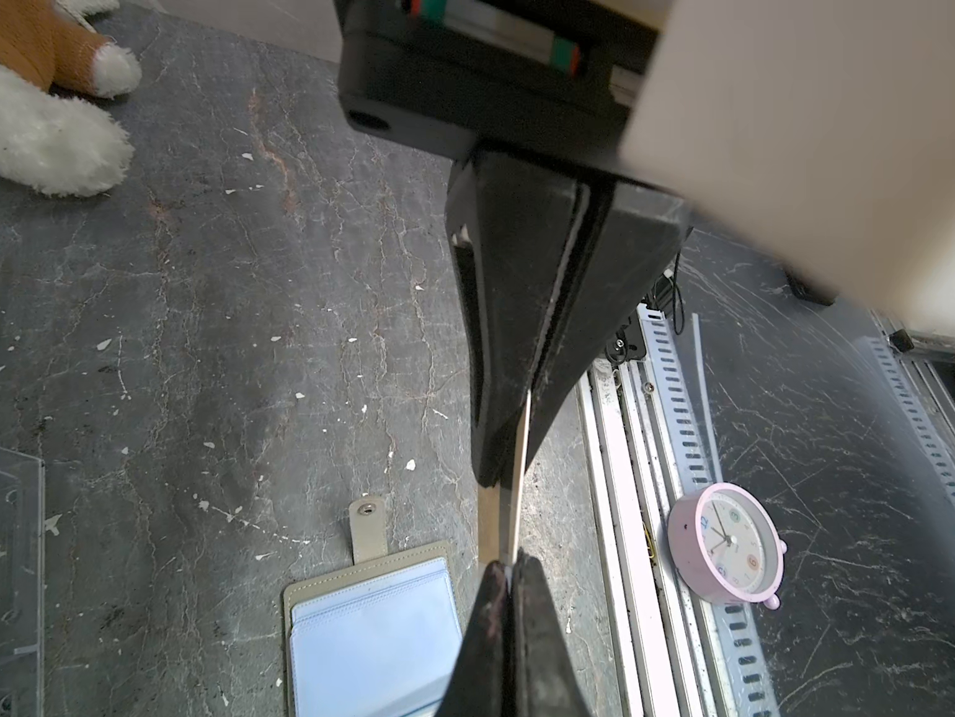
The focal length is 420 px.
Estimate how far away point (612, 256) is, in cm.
8.4
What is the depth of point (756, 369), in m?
0.494
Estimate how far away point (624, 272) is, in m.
0.087
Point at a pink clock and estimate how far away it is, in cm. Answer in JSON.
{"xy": [728, 549], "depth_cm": 34.3}
